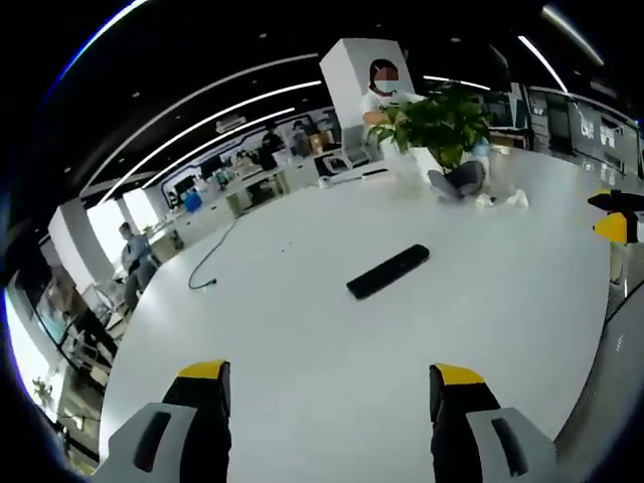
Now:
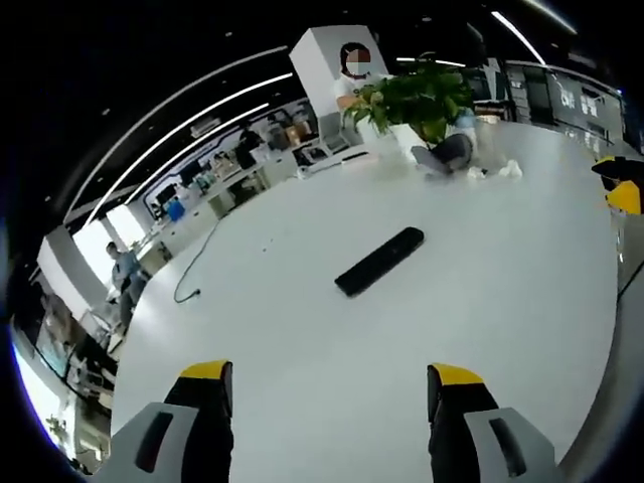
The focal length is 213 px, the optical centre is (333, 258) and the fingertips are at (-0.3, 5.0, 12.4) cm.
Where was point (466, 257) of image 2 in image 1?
[466, 274]
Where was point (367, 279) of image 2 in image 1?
[376, 285]
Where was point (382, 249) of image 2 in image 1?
[391, 261]
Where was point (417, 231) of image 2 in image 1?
[423, 249]
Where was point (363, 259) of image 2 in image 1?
[374, 268]
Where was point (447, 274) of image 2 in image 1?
[447, 288]
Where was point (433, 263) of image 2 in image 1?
[437, 277]
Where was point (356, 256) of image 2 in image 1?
[368, 265]
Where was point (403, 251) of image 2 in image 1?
[410, 264]
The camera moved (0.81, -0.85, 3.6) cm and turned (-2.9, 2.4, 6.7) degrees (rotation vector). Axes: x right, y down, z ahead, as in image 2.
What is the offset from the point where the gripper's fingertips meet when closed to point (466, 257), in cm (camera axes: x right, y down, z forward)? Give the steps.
In image 1: (466, 274)
Lens distortion: too large to triangulate
Depth ≈ 24.7 cm
Right of the camera ≈ 17.8 cm
Down from the camera ≈ -0.2 cm
From the fingertips = (right, down, depth) − fingertips = (17.8, -0.2, 24.7) − (-0.3, 5.0, 12.4) = (18.1, -5.2, 12.3) cm
Between the fingers? no
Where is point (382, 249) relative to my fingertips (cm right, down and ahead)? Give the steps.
In image 1: (391, 261)
Lens distortion: small
Without the rotation = (391, 261) rotated by (2.9, -2.4, -6.7) degrees = (381, 244)
Disparity in y = 244 − 249 = -5 px, too small to triangulate
Depth ≈ 31.2 cm
Right of the camera = (x − centre x) × depth ÷ focal length = (382 − 333) × 31.2 ÷ 213 = 7.2 cm
Down from the camera = (y − centre y) × depth ÷ focal length = (249 − 258) × 31.2 ÷ 213 = -1.3 cm
From the fingertips = (right, down, depth) − fingertips = (7.2, -1.3, 31.2) − (-0.3, 5.0, 12.4) = (7.5, -6.3, 18.8) cm
Between the fingers? no
